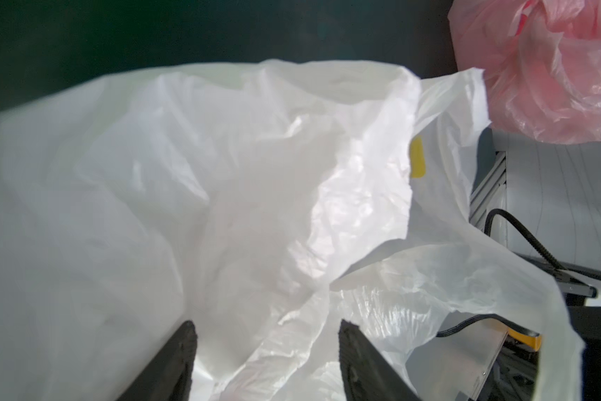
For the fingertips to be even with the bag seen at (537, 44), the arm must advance 8 inches.
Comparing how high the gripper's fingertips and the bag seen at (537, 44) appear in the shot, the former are lower.
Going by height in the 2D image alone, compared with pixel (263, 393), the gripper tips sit higher.
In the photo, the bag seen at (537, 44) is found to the right of the gripper.
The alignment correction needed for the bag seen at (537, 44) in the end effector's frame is 10 inches right and 5 inches up.
